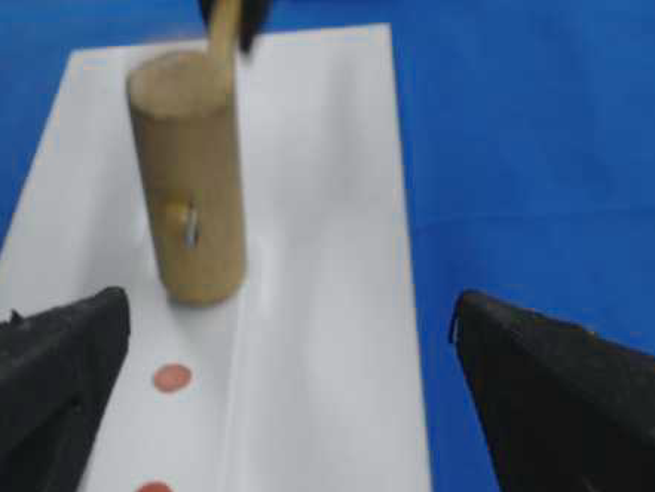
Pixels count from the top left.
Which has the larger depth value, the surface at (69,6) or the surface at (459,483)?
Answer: The surface at (69,6).
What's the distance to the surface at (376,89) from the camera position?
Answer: 0.607 m.
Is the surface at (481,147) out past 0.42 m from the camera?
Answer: Yep.
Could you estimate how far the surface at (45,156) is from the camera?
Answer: 0.584 m.
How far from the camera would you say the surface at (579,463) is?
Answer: 0.110 m.
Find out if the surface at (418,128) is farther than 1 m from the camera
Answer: Nope.
